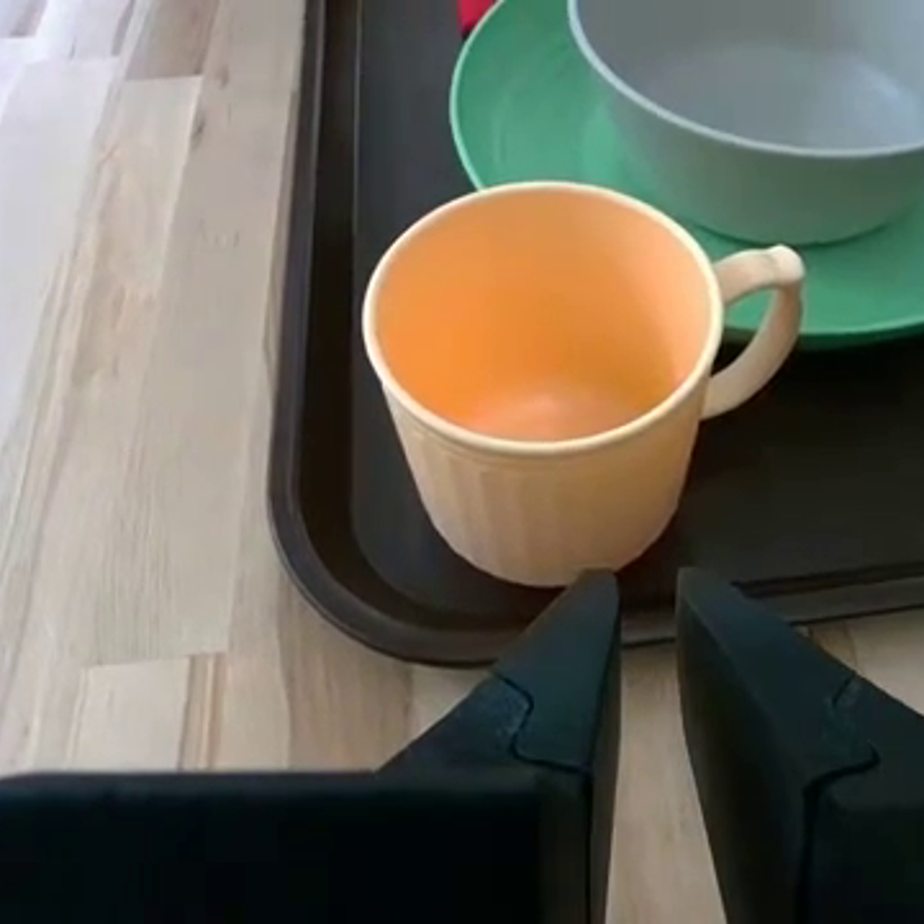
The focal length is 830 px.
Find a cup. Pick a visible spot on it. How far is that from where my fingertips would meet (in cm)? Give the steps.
Where the fingertips would meet: pixel (658, 614), depth ≈ 11.0 cm
Cup: pixel (550, 296), depth ≈ 24.1 cm
Ahead = object depth - fingertip depth = 24.1 - 11.0 = 13.1 cm
Right of the fingertips ≈ -1.9 cm
Down from the fingertips ≈ -6.9 cm
Distance = √(ahead² + right² + down²) = √(13.1² + (-1.9)² + (-6.9)²) = 14.9 cm
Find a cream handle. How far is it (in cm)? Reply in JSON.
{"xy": [755, 270], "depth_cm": 21.9}
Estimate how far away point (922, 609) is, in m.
0.251
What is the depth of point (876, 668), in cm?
24.2
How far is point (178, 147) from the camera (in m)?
0.371
